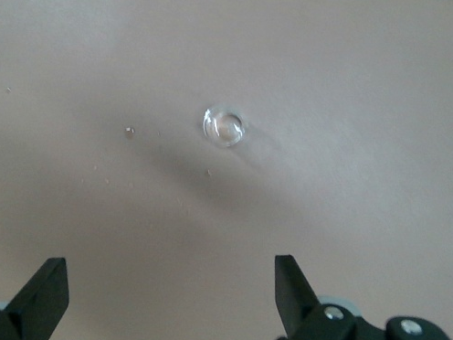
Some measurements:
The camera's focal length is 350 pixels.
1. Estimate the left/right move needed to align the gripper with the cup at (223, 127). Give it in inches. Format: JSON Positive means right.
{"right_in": 2.0}
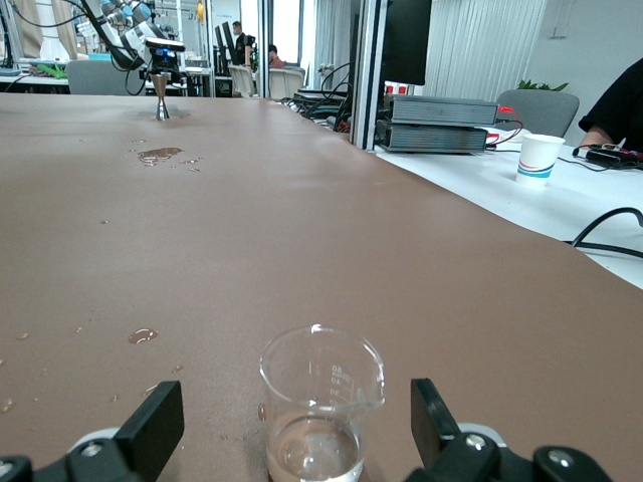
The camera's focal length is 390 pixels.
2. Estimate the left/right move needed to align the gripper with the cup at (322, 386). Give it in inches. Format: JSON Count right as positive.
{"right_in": 0.4}
